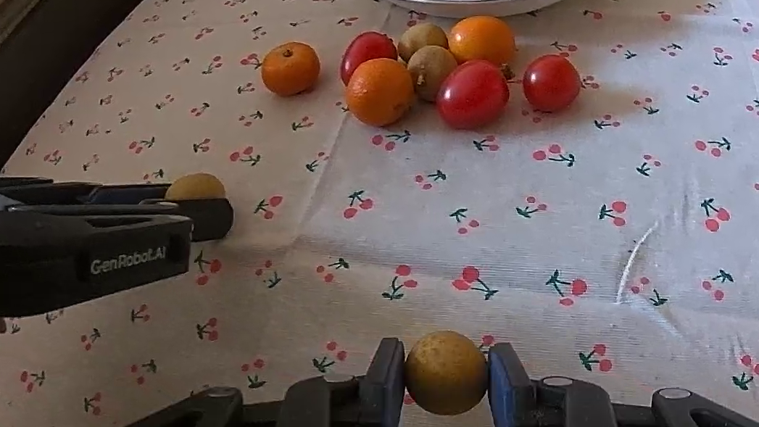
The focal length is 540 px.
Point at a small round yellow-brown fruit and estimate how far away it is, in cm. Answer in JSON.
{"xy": [444, 365], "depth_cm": 12.6}
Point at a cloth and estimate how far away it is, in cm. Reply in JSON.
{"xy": [726, 224], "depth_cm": 21.5}
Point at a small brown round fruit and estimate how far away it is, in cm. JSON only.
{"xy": [432, 64], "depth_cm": 26.8}
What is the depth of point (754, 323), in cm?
18.6
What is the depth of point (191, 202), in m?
0.214
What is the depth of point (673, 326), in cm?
19.3
